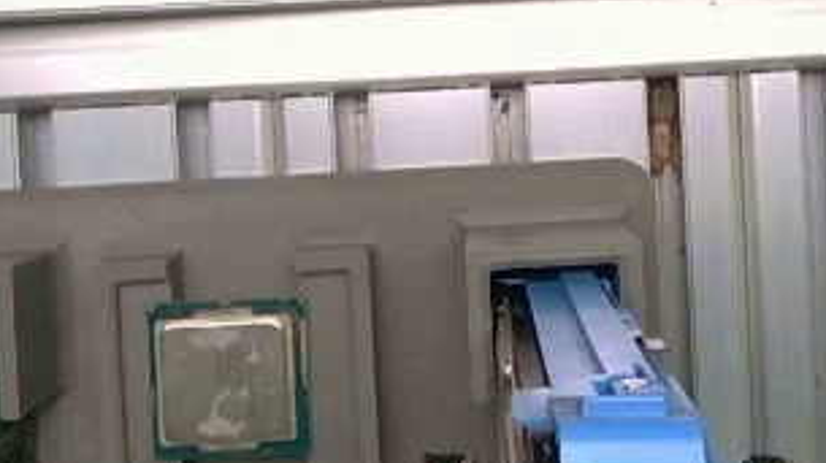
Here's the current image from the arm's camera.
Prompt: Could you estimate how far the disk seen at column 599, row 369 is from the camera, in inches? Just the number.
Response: 6.2

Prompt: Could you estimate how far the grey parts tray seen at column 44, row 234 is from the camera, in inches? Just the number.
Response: 10.2

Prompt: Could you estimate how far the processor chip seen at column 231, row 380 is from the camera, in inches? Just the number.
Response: 9.9

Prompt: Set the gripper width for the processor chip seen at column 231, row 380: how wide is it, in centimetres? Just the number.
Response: 3.7

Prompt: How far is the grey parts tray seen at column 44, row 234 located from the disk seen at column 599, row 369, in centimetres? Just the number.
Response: 16.6

